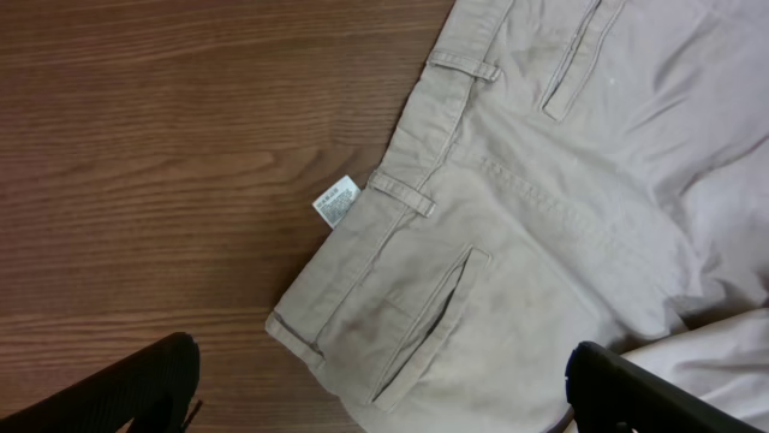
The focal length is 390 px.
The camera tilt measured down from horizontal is 89°.
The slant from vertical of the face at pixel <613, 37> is 90°.
